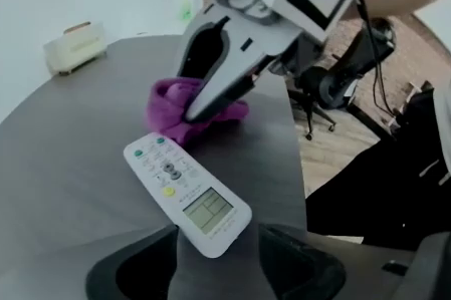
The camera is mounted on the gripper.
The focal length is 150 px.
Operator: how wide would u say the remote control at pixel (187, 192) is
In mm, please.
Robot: 49
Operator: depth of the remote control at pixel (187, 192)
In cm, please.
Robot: 11.5
